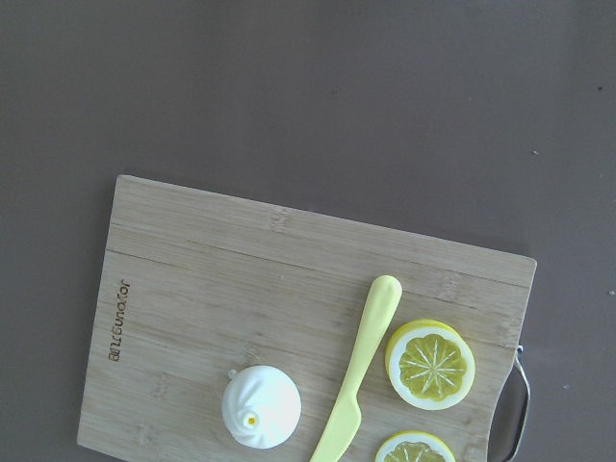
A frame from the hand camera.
How far is the point at [472, 273] from where the picture was taken (millimetres)? A rough figure will do. Just the number.
Answer: 316
How far is the point at [472, 273] away from the point at [506, 386] (millimetres)? A rough figure will do. Just the number.
Answer: 90
I want to know how far the point at [363, 224] is from the camera. Answer in millimetres. A rough figure will do. Just the number.
Answer: 333
If I drew a straight line from the point at [363, 224] to the point at [532, 346], how long would it be (millimetres)? A rough figure will do. Just the number.
Answer: 152
